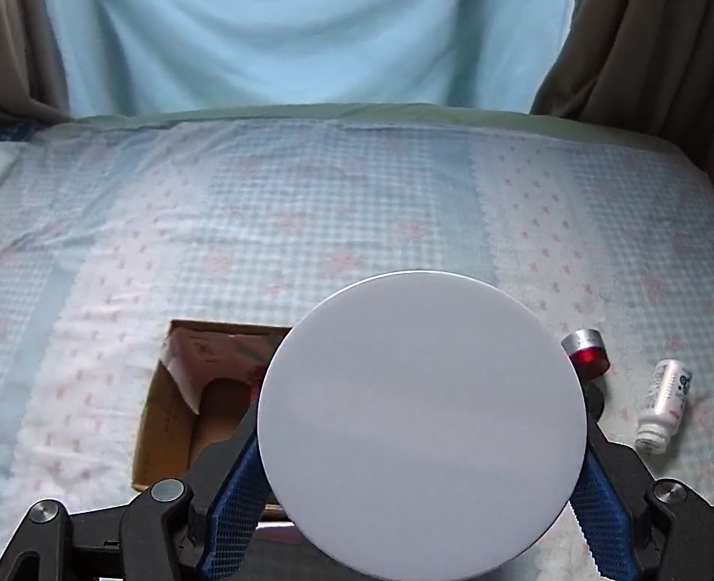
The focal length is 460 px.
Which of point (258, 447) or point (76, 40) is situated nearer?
point (258, 447)

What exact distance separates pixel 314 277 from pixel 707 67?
924 mm

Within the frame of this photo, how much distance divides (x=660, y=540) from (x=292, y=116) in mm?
868

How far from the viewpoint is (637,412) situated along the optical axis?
0.448 m

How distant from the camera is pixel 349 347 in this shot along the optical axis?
0.313 ft

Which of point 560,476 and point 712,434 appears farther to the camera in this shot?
point 712,434

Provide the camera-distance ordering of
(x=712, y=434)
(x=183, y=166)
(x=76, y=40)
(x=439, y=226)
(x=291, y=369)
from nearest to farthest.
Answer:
(x=291, y=369)
(x=712, y=434)
(x=439, y=226)
(x=183, y=166)
(x=76, y=40)

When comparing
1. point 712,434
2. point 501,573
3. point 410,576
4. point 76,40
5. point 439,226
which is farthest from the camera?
point 76,40

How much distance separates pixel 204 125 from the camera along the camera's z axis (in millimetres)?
816

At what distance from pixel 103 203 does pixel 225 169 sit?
0.747 feet

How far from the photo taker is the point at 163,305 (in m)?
0.565

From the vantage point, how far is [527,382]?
0.089 metres

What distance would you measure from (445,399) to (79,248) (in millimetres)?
721

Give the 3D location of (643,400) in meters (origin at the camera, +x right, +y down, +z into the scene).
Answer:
(0.333, 0.133, 0.456)

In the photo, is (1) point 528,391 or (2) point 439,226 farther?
(2) point 439,226

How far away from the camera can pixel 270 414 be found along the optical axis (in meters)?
0.090

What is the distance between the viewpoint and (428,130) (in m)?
0.783

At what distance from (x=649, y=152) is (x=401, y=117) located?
501 mm

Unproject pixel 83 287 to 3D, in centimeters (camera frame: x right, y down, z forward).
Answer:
(-40.0, -0.3, 58.7)

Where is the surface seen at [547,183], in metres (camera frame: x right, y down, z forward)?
(0.308, -0.177, 0.695)

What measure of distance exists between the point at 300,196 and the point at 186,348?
0.326 meters

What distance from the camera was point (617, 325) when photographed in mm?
523

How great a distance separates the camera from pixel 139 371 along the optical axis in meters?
0.504
